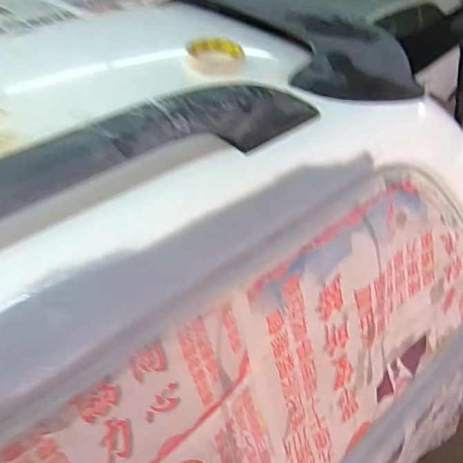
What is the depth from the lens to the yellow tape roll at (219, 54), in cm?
64.8
